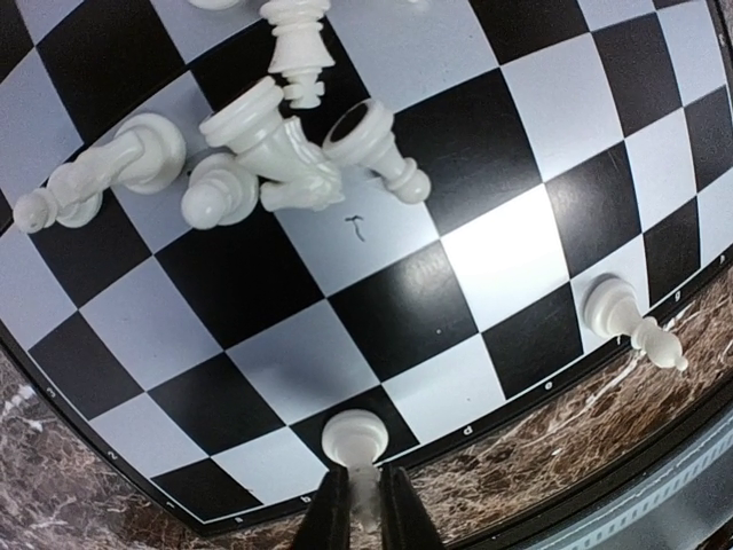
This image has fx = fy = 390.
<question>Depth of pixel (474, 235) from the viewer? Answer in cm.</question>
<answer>9.5 centimetres</answer>
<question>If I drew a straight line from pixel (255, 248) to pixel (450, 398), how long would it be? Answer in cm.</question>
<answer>7.3 centimetres</answer>
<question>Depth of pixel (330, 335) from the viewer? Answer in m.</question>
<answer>0.101 metres</answer>
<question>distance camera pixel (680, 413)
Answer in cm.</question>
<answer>17.4 centimetres</answer>
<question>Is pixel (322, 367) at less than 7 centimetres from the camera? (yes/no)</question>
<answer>no</answer>
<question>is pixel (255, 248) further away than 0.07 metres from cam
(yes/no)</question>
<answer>yes</answer>
